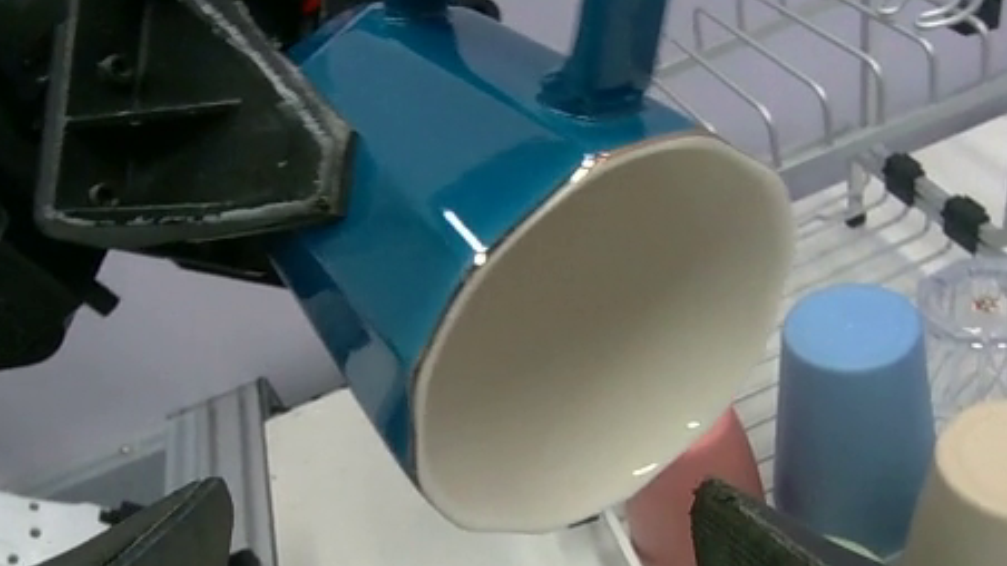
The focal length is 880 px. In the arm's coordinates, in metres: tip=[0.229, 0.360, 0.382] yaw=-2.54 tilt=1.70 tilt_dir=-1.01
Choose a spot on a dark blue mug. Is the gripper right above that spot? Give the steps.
Dark blue mug: at (542, 295)
Going straight down, the gripper lands at: (454, 482)
Error right in the image ≈ 0.022 m
Error up in the image ≈ 0.011 m
Image right, in the arm's axes = (cos(yaw), sin(yaw)) = (cos(-2.54), sin(-2.54)) = (-0.824, -0.566)
Image up, in the arm's axes = (-sin(yaw), cos(yaw)) = (0.566, -0.824)
Move = error right × image right + error up × image up = 0.022 × (-0.824, -0.566) + 0.011 × (0.566, -0.824) = (-0.012, -0.022) m
New position = tip + move = (0.229, 0.360) + (-0.012, -0.022) = (0.217, 0.338) m
Length of the move = √((-0.012)² + (-0.022)²) = 0.025 m
Lined up (within 0.02 m)? 0.025 ≥ 0.02, so no
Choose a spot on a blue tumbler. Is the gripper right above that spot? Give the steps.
Blue tumbler: at (854, 391)
Going straight down, the gripper lands at: (454, 482)
Error right in the image ≈ 0.122 m
Error up in the image ≈ 0.186 m
Image right, in the arm's axes = (cos(yaw), sin(yaw)) = (cos(-2.54), sin(-2.54)) = (-0.824, -0.566)
Image up, in the arm's axes = (-sin(yaw), cos(yaw)) = (0.566, -0.824)
Move = error right × image right + error up × image up = 0.122 × (-0.824, -0.566) + 0.186 × (0.566, -0.824) = (0.005, -0.222) m
New position = tip + move = (0.229, 0.360) + (0.005, -0.222) = (0.234, 0.138) m
Length of the move = √(0.005² + (-0.222)²) = 0.222 m
Lined up (within 0.02 m)? 0.222 ≥ 0.02, so no
